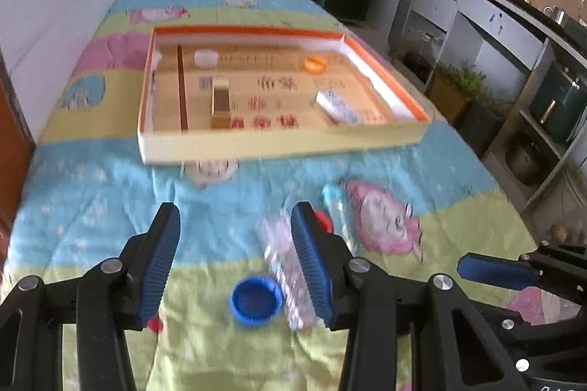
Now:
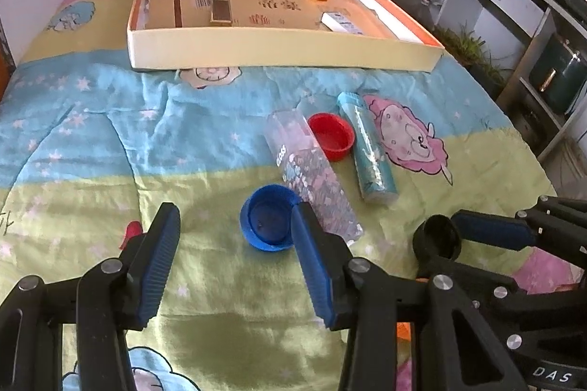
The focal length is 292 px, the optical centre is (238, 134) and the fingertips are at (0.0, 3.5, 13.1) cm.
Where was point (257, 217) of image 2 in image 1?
[245, 302]
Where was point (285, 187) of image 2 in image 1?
[269, 279]
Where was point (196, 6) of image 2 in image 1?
[199, 88]
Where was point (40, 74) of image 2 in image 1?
[60, 159]
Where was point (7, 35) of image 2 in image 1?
[25, 115]
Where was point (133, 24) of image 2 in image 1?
[142, 126]
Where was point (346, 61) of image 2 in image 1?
[334, 148]
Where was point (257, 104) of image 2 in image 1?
[251, 200]
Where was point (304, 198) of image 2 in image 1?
[282, 288]
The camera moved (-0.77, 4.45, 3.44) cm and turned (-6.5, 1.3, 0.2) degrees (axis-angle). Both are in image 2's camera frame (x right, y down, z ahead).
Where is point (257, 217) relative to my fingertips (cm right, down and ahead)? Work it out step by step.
Match in image 1: (245, 302)
Lens distortion: too large to triangulate
Depth by eye ≈ 13.3 cm
Right of the camera = (x - centre x) × depth / focal length = (257 - 238) × 13.3 / 292 = 0.9 cm
Down from the camera = (y - centre y) × depth / focal length = (217 - 134) × 13.3 / 292 = 3.8 cm
From the fingertips = (right, down, depth) - fingertips = (0.9, 3.8, 13.3) - (0.0, 3.5, 13.1) = (0.9, 0.3, 0.2) cm
Is that point where the fingertips would close? yes
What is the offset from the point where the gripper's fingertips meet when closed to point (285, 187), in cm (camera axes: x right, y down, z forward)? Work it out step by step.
Match in image 1: (269, 279)
Lens distortion: too large to triangulate
Depth by eye ≈ 13.6 cm
Right of the camera = (x - centre x) × depth / focal length = (285 - 238) × 13.6 / 292 = 2.2 cm
Down from the camera = (y - centre y) × depth / focal length = (187 - 134) × 13.6 / 292 = 2.5 cm
From the fingertips = (right, down, depth) - fingertips = (2.2, 2.5, 13.6) - (0.0, 3.5, 13.1) = (2.2, -1.0, 0.5) cm
Is that point where the fingertips would close? maybe
